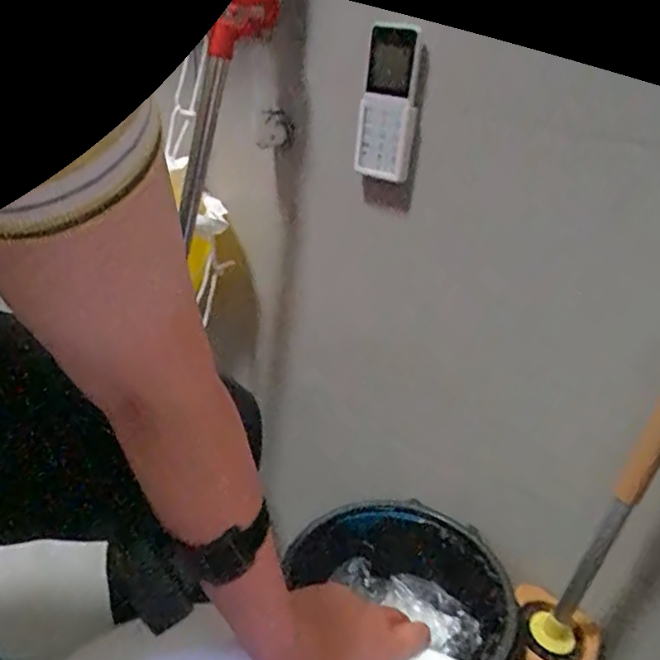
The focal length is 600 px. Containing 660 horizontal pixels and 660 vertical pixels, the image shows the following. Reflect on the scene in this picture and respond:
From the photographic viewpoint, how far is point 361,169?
0.662 meters

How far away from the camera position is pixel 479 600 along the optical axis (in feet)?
2.294

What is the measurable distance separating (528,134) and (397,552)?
0.534 meters

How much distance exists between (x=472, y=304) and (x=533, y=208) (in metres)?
0.194

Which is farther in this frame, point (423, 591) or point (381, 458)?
point (381, 458)

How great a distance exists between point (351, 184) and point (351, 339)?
27.4 cm

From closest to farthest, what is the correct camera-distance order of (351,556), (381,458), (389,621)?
1. (389,621)
2. (351,556)
3. (381,458)

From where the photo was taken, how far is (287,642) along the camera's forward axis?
461 mm

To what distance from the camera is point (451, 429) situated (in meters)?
0.791

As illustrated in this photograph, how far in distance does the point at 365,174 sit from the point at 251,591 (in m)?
0.435

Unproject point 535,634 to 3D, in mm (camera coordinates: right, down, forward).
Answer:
(225, 334, 660)

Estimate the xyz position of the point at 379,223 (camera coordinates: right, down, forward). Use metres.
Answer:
(0.057, -0.123, 0.694)

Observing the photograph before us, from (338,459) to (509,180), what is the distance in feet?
1.890

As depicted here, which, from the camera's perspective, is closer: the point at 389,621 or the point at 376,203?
the point at 389,621

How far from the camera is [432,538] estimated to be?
2.446 feet

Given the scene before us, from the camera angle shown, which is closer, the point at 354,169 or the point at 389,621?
the point at 389,621

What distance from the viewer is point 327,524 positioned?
80.7 cm

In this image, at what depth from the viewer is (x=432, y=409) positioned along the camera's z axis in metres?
0.807

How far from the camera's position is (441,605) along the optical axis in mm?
723

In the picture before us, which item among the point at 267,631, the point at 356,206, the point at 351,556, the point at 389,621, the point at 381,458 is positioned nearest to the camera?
the point at 267,631

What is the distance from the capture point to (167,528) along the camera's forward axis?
1.353ft

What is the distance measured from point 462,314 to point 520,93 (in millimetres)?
274

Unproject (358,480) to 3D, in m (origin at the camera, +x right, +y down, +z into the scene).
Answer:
(0.044, 0.233, 0.934)
